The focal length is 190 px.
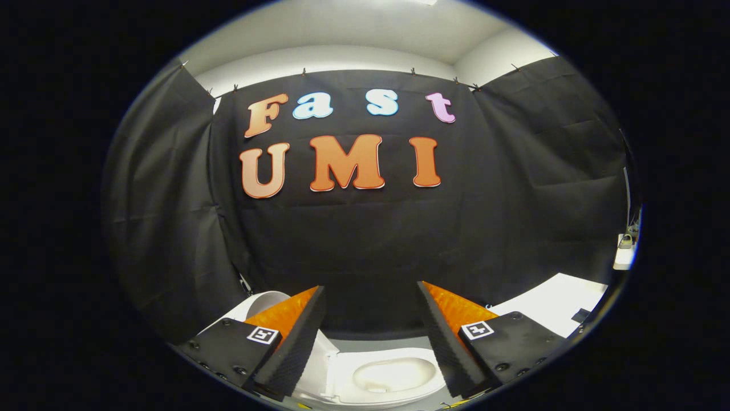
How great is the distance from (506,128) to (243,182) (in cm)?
181.9

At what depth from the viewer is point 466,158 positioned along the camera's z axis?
1037 mm

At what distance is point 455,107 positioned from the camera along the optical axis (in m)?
1.11

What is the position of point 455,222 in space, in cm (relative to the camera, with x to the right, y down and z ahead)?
(48.0, 6.0, 97.9)

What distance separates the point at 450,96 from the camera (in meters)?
1.12

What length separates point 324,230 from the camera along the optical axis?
91.5 cm

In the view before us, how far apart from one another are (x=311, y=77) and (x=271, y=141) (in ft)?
2.36

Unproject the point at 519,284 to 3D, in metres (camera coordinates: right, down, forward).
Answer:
(1.012, 0.555, 0.865)

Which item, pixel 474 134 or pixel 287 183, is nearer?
pixel 287 183

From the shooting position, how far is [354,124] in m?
0.97

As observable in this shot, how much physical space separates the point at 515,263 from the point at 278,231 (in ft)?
4.84

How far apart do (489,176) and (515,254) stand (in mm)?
619

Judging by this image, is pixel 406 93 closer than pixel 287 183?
No

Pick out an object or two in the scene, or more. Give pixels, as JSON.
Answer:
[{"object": "white lid", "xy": [266, 301]}, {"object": "small white ledge", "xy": [624, 257]}]

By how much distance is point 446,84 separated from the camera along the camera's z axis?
1.15 meters

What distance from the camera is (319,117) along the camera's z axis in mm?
952

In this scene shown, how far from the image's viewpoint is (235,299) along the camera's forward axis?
2.674 feet
